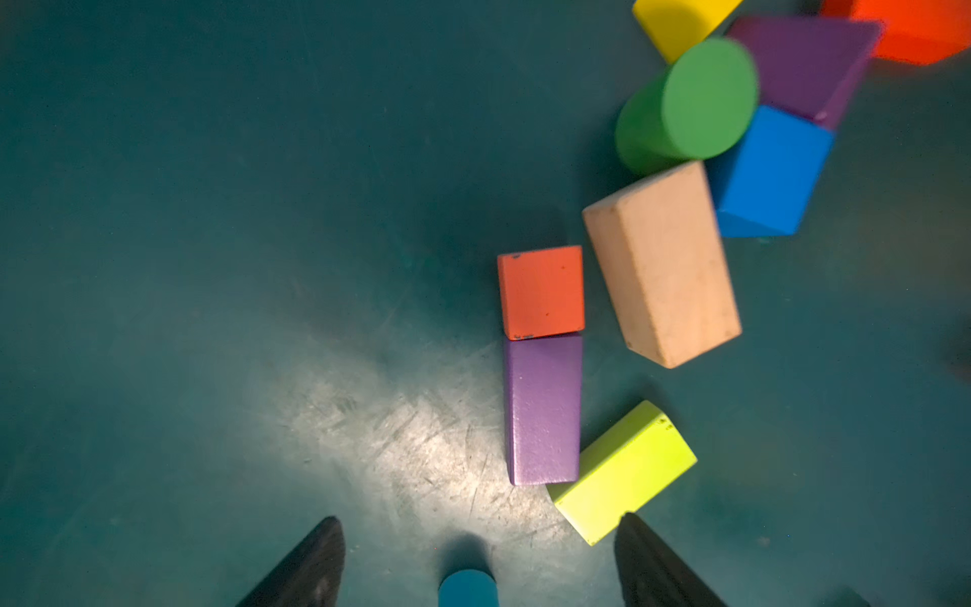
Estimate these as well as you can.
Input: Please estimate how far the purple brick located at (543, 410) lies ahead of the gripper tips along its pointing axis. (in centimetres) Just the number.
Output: 4.6
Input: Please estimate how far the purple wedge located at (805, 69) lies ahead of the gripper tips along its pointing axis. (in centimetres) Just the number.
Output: 7.2
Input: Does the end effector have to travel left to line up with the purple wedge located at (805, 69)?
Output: No
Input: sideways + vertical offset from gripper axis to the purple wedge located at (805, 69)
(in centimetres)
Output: 10.6 right and 10.9 up
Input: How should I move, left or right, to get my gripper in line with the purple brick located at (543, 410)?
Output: right
